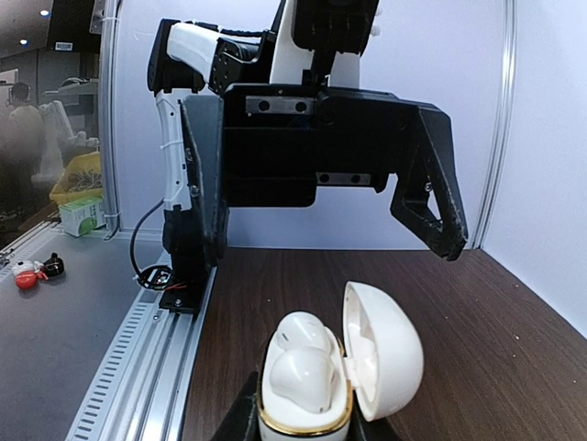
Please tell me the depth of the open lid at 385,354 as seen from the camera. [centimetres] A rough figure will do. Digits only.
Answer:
6
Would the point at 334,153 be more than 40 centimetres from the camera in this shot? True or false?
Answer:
False.
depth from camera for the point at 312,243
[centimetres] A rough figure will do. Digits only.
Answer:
75
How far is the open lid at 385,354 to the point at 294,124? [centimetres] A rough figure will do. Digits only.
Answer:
13
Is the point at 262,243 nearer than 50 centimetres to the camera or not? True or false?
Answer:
False.
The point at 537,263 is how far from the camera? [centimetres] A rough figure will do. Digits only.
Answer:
59
